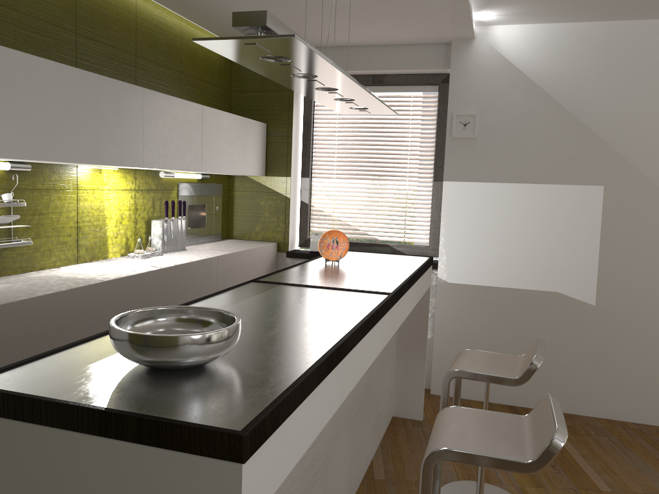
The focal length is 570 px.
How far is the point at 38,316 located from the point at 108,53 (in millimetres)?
1710

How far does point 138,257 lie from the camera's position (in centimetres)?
346

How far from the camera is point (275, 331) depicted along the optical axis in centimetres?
173

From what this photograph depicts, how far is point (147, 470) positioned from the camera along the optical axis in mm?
1071

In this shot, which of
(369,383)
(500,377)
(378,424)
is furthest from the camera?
(378,424)

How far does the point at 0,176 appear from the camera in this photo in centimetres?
264

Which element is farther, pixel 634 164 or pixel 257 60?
pixel 634 164

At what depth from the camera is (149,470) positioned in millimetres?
1069

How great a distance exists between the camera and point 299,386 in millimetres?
1274

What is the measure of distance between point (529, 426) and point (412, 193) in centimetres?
280

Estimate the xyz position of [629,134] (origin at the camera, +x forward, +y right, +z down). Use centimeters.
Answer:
(387, 204, -76)

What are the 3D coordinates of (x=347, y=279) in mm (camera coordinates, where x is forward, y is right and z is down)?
(2750, 88, 157)

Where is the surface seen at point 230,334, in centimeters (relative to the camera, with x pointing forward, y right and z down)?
(134, -23, 20)

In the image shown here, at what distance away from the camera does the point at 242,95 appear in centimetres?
476

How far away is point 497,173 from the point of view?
4135 millimetres

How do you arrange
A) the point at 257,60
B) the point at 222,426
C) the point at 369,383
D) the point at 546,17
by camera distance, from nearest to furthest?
1. the point at 222,426
2. the point at 257,60
3. the point at 369,383
4. the point at 546,17

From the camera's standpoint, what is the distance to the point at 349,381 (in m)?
1.75

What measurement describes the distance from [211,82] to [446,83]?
1.83m

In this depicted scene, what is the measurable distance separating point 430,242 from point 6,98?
3.18 metres

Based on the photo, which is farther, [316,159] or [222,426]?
[316,159]

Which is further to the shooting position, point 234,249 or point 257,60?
point 234,249

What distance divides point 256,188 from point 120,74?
1625mm

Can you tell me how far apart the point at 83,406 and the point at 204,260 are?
2.53 m
